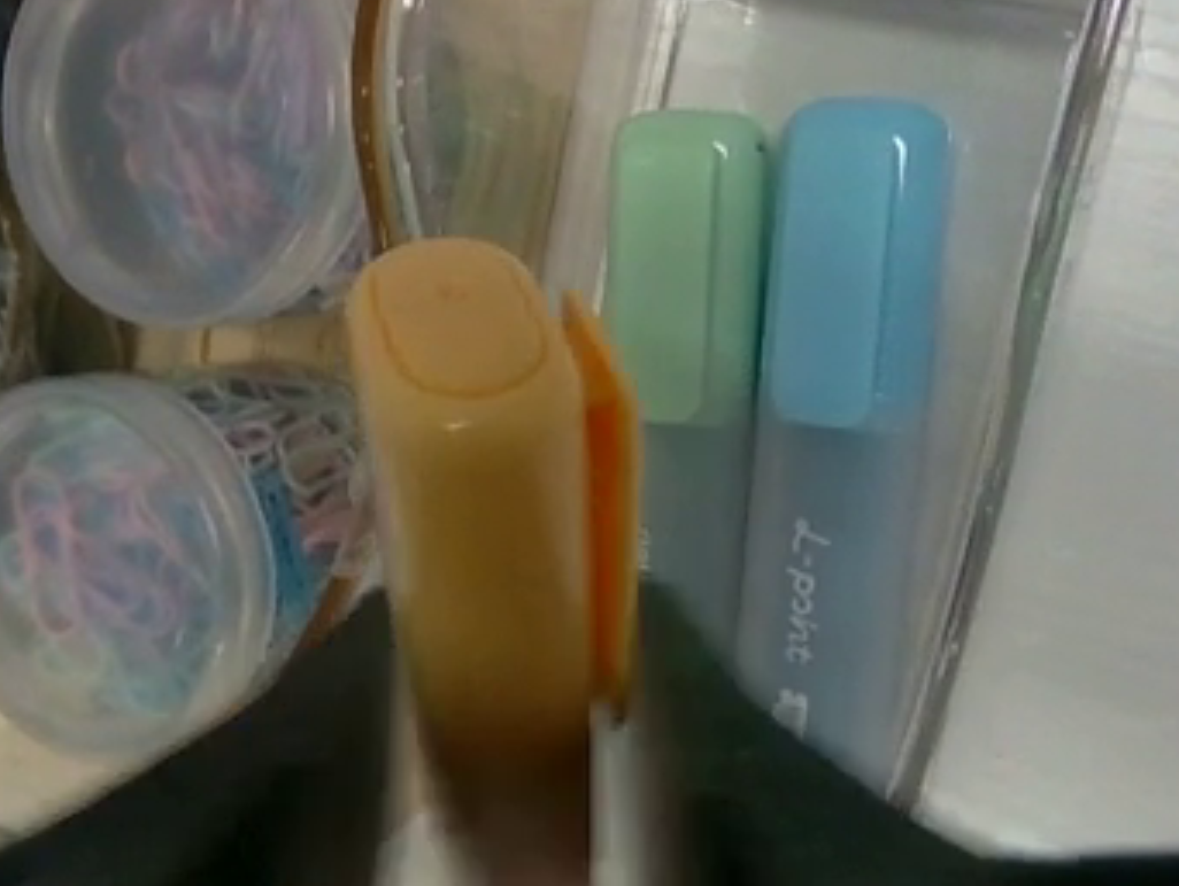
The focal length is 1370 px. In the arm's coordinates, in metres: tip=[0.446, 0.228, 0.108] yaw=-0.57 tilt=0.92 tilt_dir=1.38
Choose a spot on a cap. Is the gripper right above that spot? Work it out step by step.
Cap: pixel (867, 170)
Where the gripper would land: (699, 549)
Offset right in the image ≈ 0.027 m
Offset up in the image ≈ 0.052 m
Image right, in the arm's axes = (cos(yaw), sin(yaw)) = (cos(-0.57), sin(-0.57)) = (0.842, -0.540)
Image up, in the arm's axes = (-sin(yaw), cos(yaw)) = (0.540, 0.842)
Move = offset right × image right + offset up × image up = 0.027 × (0.842, -0.540) + 0.052 × (0.540, 0.842) = (0.051, 0.029) m
Target = tip + move = (0.446, 0.228) + (0.051, 0.029) = (0.497, 0.257) m
Length of the move = √(0.051² + 0.029²) = 0.059 m
Lined up (within 0.02 m)? 0.059 ≥ 0.02, so no
